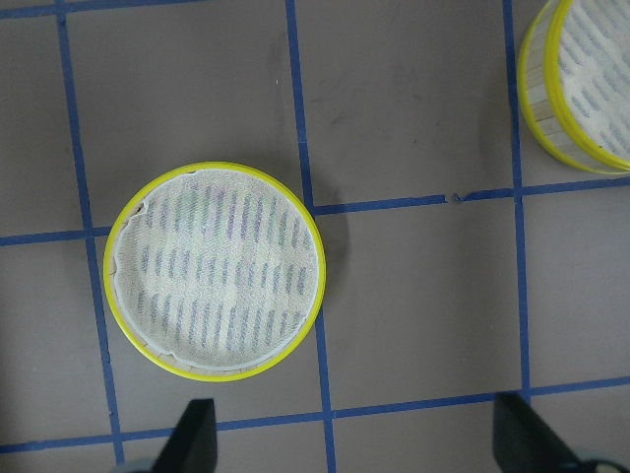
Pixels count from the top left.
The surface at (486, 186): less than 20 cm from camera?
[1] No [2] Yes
1
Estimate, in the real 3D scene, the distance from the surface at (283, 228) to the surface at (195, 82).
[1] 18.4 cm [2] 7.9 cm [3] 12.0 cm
1
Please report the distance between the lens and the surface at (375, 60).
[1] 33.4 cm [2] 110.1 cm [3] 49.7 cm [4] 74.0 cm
3
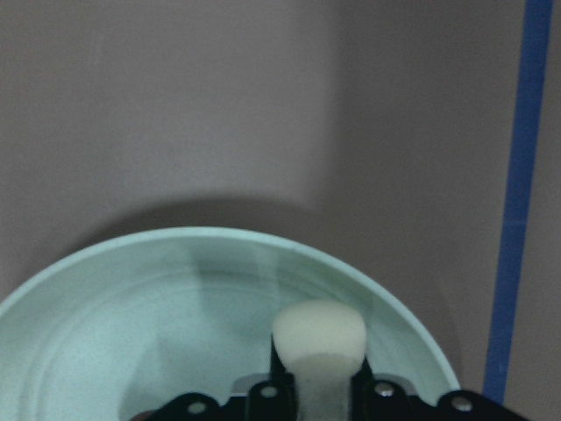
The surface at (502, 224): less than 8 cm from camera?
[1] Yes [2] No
2
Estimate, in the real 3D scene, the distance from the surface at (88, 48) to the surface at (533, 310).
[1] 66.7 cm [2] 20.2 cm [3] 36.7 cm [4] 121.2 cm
2
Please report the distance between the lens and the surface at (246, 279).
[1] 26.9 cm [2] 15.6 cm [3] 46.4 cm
2
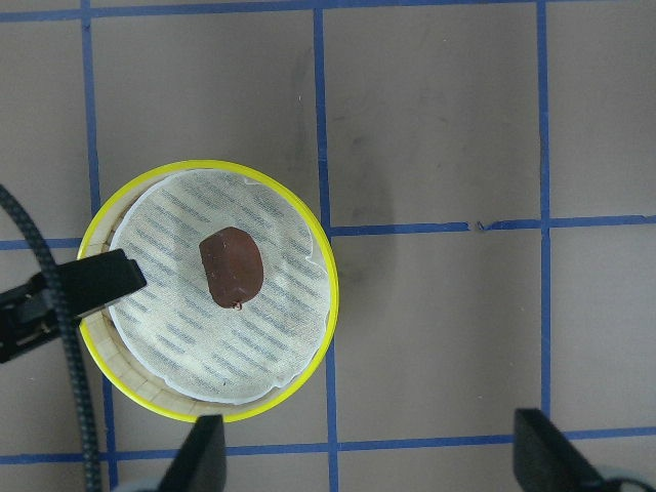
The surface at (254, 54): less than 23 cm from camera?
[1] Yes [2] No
2
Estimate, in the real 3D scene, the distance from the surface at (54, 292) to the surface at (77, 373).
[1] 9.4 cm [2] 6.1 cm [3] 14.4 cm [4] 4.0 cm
2
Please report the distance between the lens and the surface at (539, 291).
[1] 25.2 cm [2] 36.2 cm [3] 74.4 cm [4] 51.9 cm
4
